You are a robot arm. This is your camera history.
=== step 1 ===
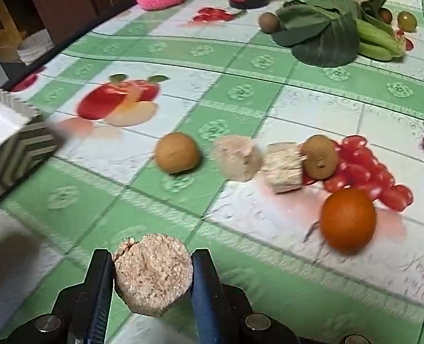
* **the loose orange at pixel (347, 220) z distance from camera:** 14.4cm.
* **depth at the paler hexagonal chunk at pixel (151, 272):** 10.9cm.
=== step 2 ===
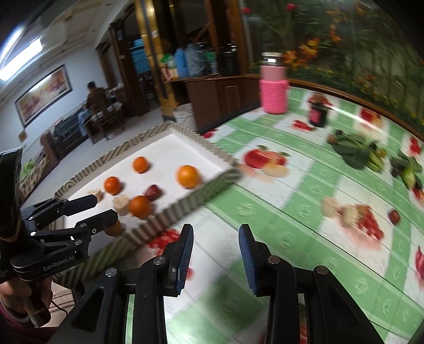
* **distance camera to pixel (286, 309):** 4.4cm.
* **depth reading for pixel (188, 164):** 28.8cm.
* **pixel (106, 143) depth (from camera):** 250.4cm.
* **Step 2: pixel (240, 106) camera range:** 137.7cm.
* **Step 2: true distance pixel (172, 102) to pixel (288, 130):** 197.7cm.
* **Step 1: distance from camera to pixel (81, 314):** 7.7cm.
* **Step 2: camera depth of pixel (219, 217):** 21.3cm.
